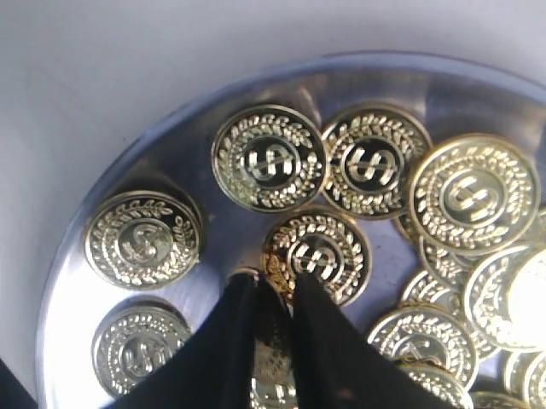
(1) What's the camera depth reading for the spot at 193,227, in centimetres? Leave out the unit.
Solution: 12.0
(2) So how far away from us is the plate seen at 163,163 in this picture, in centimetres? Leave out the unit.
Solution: 11.7
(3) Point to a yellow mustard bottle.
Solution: Yellow mustard bottle not visible
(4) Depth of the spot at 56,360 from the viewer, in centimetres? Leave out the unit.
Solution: 13.3
